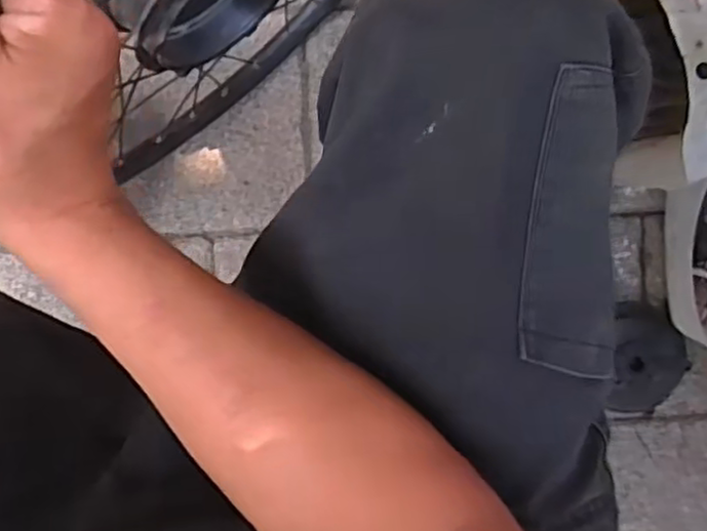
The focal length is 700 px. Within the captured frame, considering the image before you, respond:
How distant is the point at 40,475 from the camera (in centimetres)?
39.7

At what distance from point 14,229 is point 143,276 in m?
0.053

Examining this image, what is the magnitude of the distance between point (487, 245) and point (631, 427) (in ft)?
2.156

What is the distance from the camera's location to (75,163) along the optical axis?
0.288 m

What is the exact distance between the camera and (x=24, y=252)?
0.962 ft

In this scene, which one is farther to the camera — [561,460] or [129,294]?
[561,460]

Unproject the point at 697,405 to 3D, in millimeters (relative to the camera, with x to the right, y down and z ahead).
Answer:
(414, 166, 840)

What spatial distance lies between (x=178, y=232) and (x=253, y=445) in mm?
534

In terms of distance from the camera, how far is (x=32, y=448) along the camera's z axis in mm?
405

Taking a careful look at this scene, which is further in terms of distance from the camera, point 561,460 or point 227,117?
point 227,117

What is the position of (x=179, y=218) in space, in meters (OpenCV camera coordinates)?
(-0.198, -0.056, 0.808)

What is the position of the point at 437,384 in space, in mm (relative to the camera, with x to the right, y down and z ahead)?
(41, 55, 338)

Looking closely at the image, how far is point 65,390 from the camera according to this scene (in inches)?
17.15

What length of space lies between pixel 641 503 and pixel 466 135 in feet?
2.493

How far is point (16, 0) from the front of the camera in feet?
0.892

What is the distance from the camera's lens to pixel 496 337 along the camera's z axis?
12.50 inches

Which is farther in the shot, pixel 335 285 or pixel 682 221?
pixel 682 221

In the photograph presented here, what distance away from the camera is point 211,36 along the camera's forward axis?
541 millimetres

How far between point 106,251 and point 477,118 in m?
0.163

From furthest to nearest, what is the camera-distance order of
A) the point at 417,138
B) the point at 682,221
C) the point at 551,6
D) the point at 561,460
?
the point at 682,221
the point at 561,460
the point at 417,138
the point at 551,6

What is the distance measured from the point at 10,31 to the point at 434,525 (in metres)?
0.265

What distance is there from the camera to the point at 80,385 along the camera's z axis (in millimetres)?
439

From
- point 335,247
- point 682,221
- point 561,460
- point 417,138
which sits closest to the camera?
point 417,138
